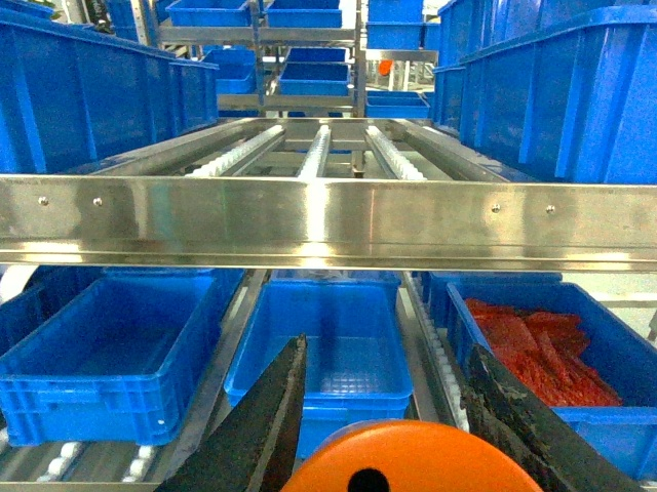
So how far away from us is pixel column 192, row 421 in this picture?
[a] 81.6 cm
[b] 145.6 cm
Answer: a
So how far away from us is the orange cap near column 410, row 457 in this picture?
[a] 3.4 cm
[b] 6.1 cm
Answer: b
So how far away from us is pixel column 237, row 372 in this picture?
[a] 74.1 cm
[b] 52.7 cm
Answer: a
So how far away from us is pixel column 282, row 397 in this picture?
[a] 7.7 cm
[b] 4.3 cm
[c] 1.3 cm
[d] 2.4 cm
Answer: a
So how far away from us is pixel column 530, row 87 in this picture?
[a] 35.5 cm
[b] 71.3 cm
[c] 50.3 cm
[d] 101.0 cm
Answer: c
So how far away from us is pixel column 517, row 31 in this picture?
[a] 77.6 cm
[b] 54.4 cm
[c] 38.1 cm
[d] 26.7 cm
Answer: a
